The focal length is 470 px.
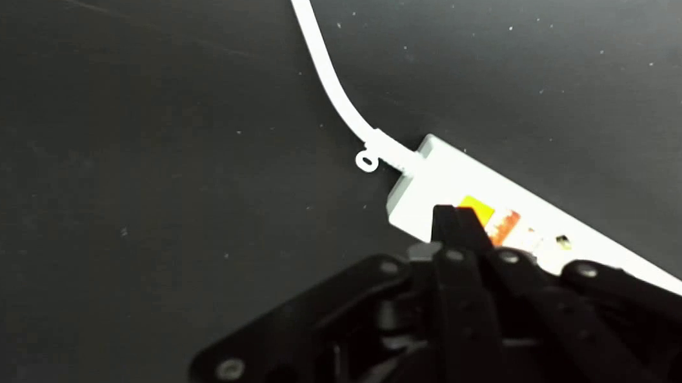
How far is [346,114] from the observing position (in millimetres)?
273

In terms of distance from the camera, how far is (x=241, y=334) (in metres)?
0.096

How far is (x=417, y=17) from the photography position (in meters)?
0.256

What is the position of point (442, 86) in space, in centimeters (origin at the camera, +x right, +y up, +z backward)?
(5.8, 6.0, -26.7)

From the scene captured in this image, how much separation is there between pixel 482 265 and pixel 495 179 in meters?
0.161

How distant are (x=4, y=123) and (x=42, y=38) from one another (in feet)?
0.193

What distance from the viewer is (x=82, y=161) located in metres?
0.299

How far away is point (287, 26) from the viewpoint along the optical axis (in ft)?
0.863

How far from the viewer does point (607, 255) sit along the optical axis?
0.285 meters

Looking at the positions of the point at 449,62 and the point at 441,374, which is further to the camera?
the point at 449,62

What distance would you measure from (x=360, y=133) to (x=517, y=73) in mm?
95

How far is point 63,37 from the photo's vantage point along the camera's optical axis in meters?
0.275

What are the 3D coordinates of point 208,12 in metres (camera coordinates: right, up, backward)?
(-0.072, 0.099, -0.264)

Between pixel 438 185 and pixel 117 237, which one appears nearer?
pixel 438 185

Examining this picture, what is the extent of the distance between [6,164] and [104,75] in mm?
88

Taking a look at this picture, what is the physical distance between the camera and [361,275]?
11.7 centimetres

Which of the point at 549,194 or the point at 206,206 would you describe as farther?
the point at 206,206

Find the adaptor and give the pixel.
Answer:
(535, 215)
